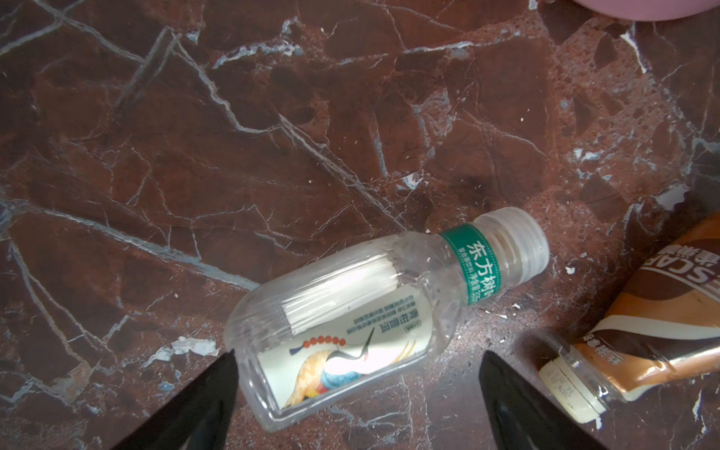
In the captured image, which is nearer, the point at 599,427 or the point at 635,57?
the point at 635,57

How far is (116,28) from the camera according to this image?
0.15m

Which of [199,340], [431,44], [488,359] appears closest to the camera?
[488,359]

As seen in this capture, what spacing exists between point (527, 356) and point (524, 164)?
4.97 inches

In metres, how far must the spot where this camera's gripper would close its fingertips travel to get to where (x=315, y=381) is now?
0.03

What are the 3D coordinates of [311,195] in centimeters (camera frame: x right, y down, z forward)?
(-3.1, -1.8, 16.4)

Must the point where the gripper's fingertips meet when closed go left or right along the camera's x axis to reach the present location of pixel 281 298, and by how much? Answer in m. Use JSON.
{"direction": "left", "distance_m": 0.032}

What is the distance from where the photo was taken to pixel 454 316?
0.13m

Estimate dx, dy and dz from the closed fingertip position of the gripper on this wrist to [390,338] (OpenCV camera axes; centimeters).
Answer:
(1.5, -0.4, 1.8)

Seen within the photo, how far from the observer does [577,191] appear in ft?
0.54

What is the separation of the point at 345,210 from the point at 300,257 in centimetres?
4.2

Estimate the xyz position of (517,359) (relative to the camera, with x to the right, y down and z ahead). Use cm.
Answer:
(11.3, 9.0, 18.0)

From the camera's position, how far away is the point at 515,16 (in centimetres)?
15.2

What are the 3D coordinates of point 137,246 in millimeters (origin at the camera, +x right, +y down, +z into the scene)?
(-147, 14, 168)

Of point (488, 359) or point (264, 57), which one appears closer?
point (488, 359)

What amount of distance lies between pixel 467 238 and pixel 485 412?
137mm

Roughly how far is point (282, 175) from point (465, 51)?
0.13 m

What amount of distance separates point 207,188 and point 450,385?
0.689ft

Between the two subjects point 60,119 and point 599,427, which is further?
point 599,427

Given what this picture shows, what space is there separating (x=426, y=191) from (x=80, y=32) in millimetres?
229

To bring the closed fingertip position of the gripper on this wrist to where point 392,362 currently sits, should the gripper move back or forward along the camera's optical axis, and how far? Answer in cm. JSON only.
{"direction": "forward", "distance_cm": 2.1}

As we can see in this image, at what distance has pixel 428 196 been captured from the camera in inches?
6.50

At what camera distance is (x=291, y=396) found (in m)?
0.11

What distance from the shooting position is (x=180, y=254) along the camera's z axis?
16.9 centimetres

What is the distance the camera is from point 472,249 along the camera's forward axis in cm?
13.0

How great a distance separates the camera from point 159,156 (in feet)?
0.53

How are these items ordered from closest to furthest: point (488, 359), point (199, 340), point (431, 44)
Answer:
1. point (488, 359)
2. point (431, 44)
3. point (199, 340)
